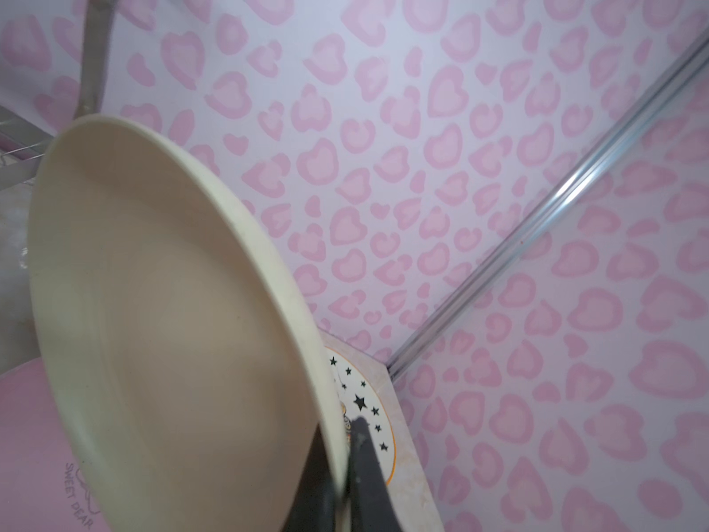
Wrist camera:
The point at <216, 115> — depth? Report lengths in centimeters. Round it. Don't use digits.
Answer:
forty-four centimetres
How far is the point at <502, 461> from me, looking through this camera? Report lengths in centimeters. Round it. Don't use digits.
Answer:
forty-nine centimetres
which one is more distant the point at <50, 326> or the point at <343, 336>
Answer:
the point at <343, 336>
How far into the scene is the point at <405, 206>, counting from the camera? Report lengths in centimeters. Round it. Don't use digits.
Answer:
fifty-seven centimetres
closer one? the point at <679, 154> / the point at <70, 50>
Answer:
the point at <70, 50>
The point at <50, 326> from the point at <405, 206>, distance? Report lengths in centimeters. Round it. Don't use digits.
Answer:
fifty-one centimetres
